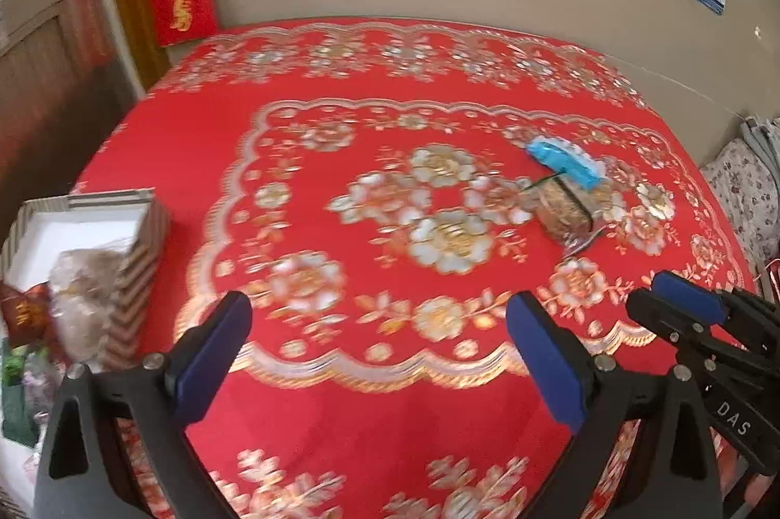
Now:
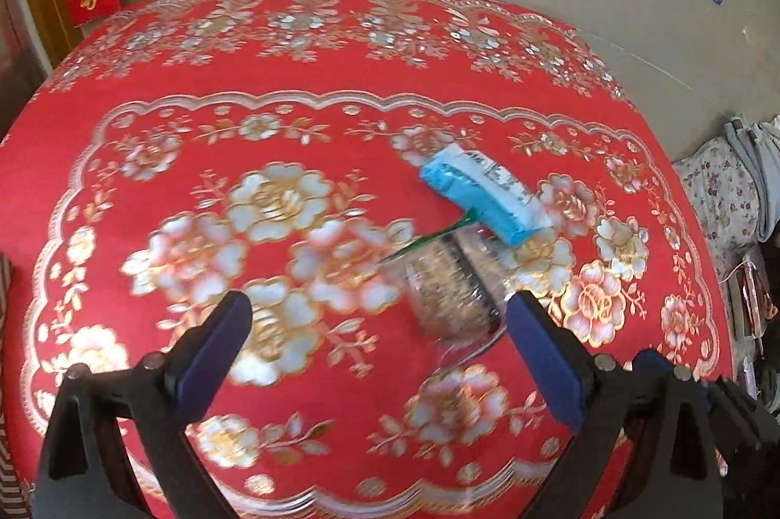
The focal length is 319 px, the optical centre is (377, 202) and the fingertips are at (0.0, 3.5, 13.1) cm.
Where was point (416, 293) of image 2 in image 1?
[547, 206]
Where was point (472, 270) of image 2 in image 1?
[574, 197]
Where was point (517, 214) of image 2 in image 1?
[590, 168]
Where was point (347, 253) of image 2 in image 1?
[496, 194]
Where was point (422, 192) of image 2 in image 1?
[529, 161]
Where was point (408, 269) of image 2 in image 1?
[540, 194]
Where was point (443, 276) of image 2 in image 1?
[560, 197]
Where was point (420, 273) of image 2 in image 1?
[547, 197]
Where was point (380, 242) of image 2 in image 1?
[513, 188]
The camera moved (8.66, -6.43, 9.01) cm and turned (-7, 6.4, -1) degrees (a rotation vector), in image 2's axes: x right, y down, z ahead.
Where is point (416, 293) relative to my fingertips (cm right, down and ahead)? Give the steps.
In image 1: (547, 206)
Lens distortion: large, but it mostly cancels out here
With the camera's turn undone = (547, 206) rotated by (7, -6.4, 1) degrees = (505, 170)
Parallax in y = 170 - 293 = -123 px
Pixels from centre = 170 - 202 = -32 px
Depth = (focal length · move down - pixels from centre · move ahead) / parallax = (319 · (-6.43) - (-32) · 9.01) / (-123) = (-2051.17 - (-288.32)) / (-123) = -1762.85 / (-123) = 14.3 cm
Right of the camera = (x - centre x) · depth / focal length = (416 - 377) · 14.3 / 319 = 1.7 cm
Down from the camera = (y - centre y) · depth / focal length = (293 - 202) · 14.3 / 319 = 4.1 cm
From the fingertips = (right, down, depth) - fingertips = (1.7, 4.1, 14.3) - (0.0, 3.5, 13.1) = (1.7, 0.6, 1.2) cm
Between the fingers? maybe
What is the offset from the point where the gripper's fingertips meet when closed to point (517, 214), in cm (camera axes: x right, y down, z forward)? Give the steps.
In image 1: (590, 168)
Lens distortion: too large to triangulate
Depth by eye ≈ 16.5 cm
Right of the camera ≈ 7.7 cm
Down from the camera ≈ 0.7 cm
From the fingertips = (right, down, depth) - fingertips = (7.7, 0.7, 16.5) - (0.0, 3.5, 13.1) = (7.7, -2.8, 3.4) cm
Between the fingers? no
